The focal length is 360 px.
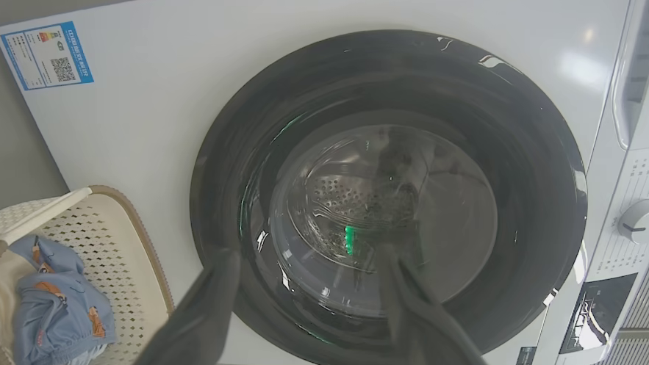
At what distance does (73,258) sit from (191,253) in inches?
5.90

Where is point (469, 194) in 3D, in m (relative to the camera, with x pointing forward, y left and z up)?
(0.448, -0.178, -0.016)

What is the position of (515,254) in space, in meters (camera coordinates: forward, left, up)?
(0.444, -0.234, -0.089)

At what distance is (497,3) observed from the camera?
334 mm

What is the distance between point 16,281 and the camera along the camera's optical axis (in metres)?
0.38

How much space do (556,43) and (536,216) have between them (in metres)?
0.18

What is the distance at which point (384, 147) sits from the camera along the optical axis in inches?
17.93

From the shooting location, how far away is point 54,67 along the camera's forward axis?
0.40 metres

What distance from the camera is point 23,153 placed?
442 mm

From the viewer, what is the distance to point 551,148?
13.94 inches

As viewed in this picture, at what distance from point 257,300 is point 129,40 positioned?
1.136 ft

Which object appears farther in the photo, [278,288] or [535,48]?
[278,288]

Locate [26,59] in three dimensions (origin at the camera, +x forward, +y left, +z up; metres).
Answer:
(0.398, 0.336, 0.140)

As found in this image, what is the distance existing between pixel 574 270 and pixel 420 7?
1.199 feet

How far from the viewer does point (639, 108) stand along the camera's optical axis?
352mm

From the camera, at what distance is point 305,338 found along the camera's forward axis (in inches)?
19.96

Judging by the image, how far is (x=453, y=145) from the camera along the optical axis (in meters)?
0.41

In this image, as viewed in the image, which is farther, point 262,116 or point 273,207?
point 273,207

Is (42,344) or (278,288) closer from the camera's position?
(42,344)

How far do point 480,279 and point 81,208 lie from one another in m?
0.51

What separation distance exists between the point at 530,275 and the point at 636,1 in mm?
301
